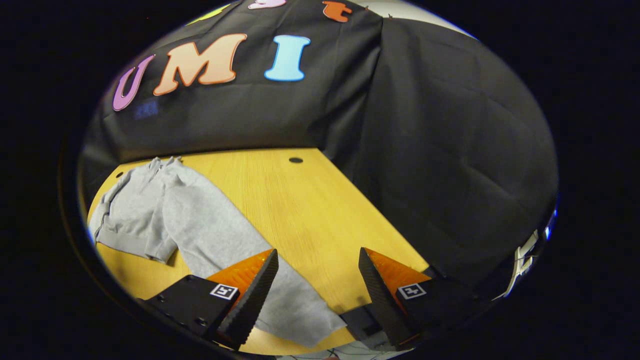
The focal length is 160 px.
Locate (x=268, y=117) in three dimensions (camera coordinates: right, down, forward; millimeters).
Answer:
(-219, -318, 601)

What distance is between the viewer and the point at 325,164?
63.8 centimetres

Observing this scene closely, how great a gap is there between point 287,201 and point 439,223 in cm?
62.9

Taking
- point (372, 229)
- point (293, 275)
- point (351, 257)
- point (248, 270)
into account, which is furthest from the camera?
point (372, 229)

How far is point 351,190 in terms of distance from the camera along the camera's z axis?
496 mm

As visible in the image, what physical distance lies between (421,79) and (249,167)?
0.872 meters

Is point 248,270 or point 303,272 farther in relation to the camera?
point 303,272

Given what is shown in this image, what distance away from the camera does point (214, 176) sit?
0.437 m

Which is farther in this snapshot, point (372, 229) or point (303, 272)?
point (372, 229)

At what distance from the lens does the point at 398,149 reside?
668 mm

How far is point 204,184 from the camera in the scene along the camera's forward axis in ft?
1.166

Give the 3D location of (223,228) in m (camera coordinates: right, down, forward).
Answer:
(-0.196, 0.102, 0.270)

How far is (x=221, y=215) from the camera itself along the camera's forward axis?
0.295 metres

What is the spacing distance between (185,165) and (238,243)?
48.4cm

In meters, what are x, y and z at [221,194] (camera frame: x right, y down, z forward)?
(-0.243, 0.030, 0.342)

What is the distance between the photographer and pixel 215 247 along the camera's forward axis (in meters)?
0.229

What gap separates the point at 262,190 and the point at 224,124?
402 millimetres

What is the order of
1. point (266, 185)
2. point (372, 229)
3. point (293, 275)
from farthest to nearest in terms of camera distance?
point (266, 185), point (372, 229), point (293, 275)

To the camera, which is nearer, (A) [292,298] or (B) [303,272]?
(A) [292,298]

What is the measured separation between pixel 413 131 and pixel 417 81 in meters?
0.302

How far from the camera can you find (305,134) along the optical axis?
0.720m

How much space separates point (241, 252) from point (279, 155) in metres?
0.500

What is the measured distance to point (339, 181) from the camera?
533mm
